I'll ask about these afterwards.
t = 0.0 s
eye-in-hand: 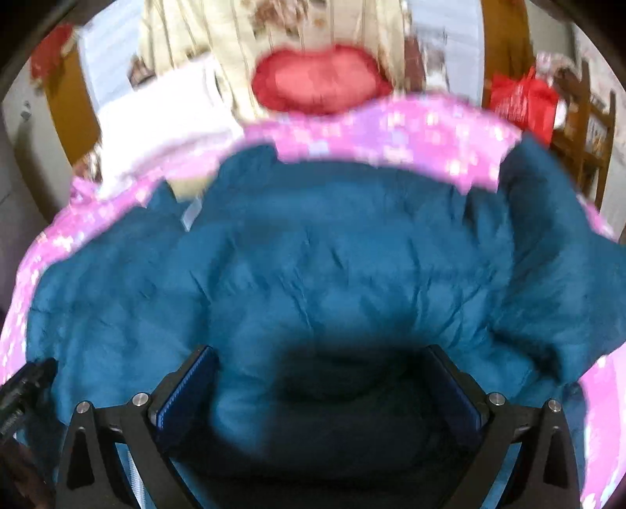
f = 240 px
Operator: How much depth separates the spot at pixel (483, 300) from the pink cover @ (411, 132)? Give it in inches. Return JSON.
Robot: {"estimate_in": 10.4}
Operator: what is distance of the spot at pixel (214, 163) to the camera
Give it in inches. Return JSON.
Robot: {"estimate_in": 14.5}
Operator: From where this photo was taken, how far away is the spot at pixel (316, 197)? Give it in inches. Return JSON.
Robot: {"estimate_in": 7.6}
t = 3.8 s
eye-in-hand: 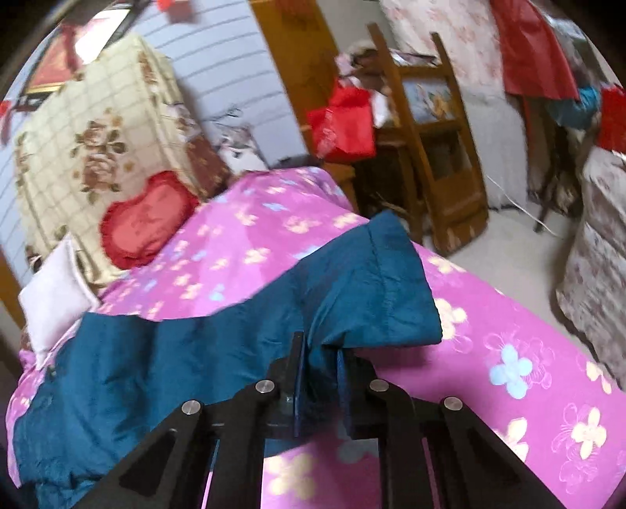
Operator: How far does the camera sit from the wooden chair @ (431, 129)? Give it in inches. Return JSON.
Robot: {"estimate_in": 26.3}
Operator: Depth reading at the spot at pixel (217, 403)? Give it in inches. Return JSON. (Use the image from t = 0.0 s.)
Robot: {"estimate_in": 3.7}
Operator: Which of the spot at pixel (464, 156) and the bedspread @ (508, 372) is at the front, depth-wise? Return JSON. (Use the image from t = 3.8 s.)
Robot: {"estimate": "bedspread @ (508, 372)"}
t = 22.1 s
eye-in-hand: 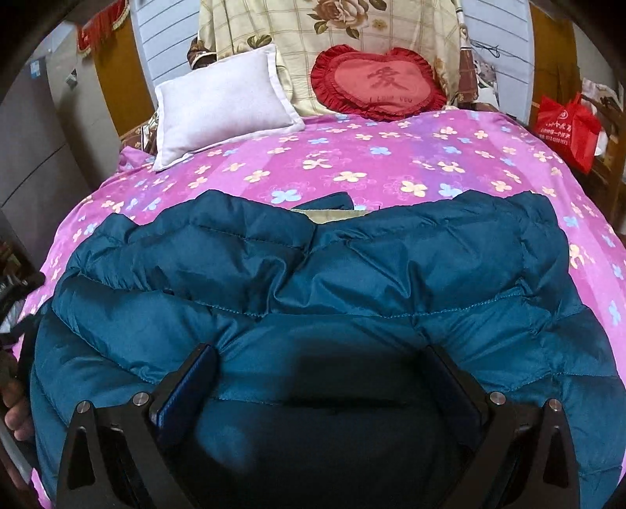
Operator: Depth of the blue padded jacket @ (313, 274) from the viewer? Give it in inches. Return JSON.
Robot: {"estimate_in": 4.8}
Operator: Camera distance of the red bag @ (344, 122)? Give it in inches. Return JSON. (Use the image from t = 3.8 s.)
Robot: {"estimate_in": 28.5}
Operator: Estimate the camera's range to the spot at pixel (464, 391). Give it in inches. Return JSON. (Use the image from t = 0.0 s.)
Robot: {"estimate_in": 2.7}
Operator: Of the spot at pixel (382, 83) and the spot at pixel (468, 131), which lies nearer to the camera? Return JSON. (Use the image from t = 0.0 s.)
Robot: {"estimate": "spot at pixel (468, 131)"}
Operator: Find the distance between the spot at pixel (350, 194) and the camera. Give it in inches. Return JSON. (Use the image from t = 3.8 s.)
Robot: {"estimate_in": 32.7}
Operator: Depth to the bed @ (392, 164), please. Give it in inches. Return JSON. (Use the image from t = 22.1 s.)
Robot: {"estimate_in": 12.8}
